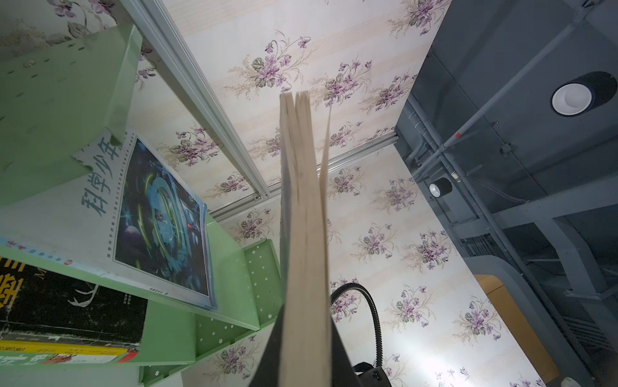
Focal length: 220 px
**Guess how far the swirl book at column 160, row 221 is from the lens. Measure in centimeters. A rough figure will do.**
27cm

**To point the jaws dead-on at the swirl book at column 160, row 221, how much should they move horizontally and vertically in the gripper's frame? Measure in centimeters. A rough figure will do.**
18cm left; 6cm down

